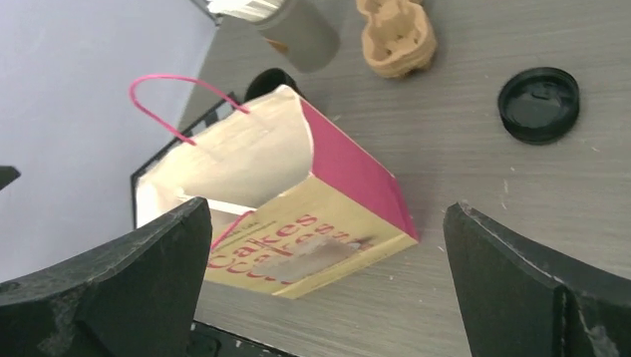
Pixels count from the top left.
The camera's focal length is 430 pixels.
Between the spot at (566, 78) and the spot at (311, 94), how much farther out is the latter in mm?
Behind the spot at (566, 78), at a greater camera distance, sits the spot at (311, 94), by 295 millimeters.

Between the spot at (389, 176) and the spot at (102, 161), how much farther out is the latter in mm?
Behind the spot at (389, 176), at a greater camera distance, sits the spot at (102, 161), by 352 millimeters.

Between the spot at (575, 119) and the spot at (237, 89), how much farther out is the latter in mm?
Behind the spot at (575, 119), at a greater camera distance, sits the spot at (237, 89), by 429 millimeters.

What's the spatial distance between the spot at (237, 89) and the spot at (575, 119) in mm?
From the spot at (237, 89) to the spot at (575, 119) it is 651 millimeters.

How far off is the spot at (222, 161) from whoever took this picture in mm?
The spot at (222, 161) appears at a camera distance of 506 millimeters.

